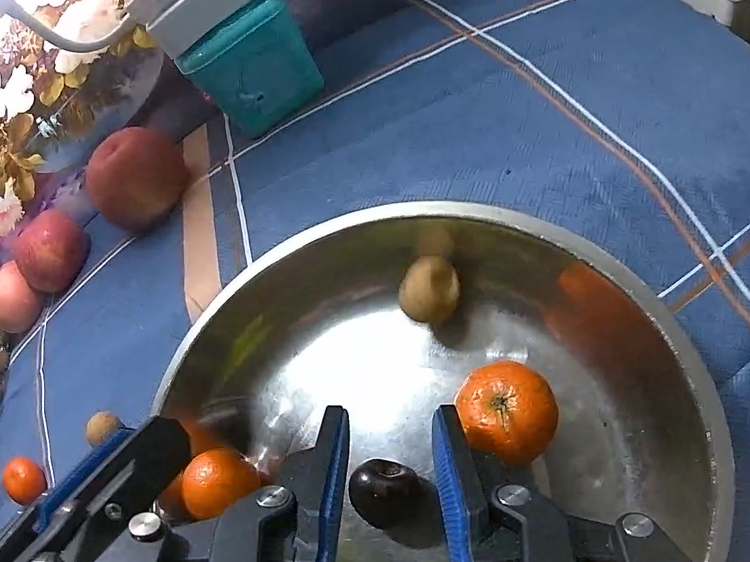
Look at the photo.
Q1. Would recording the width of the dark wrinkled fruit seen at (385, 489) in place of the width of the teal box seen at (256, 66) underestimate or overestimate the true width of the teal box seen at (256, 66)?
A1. underestimate

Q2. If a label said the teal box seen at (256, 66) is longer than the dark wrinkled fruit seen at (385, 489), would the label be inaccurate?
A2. no

